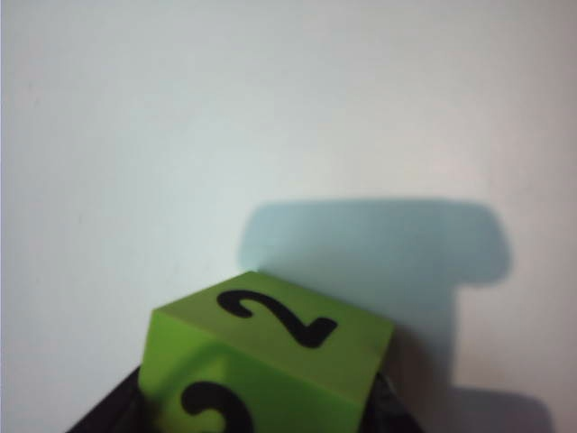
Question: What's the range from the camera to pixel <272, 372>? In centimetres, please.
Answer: 7.7

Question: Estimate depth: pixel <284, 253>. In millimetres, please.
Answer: 134

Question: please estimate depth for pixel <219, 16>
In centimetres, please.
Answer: 13.7

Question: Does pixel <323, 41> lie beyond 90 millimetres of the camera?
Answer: Yes

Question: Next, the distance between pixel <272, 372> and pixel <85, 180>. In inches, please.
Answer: 4.6

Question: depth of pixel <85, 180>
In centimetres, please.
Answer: 15.5

